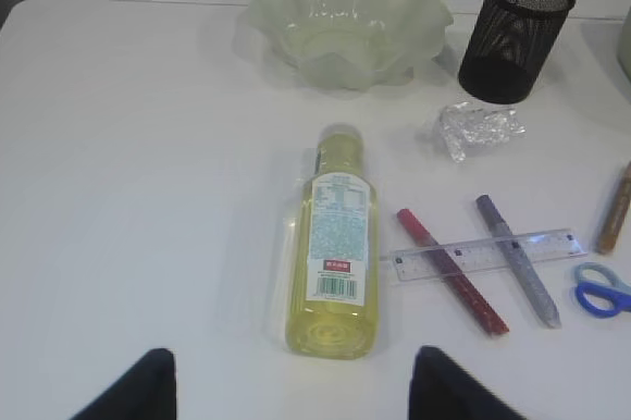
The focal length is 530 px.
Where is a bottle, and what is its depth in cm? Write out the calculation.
Location: (334, 307)
Edge pixels: (297, 237), (377, 246)
Apparent span = sqrt((377 - 297)^2 + (246 - 237)^2) = 81 px
Real span ≈ 5.7 cm
Distance = focal length * real span / apparent span = 530 * 5.7 / 81 = 37.3 cm
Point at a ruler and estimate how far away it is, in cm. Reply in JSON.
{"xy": [474, 256], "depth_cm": 43.5}
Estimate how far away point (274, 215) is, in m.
0.466
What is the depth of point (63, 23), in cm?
63.5
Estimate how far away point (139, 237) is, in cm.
44.5
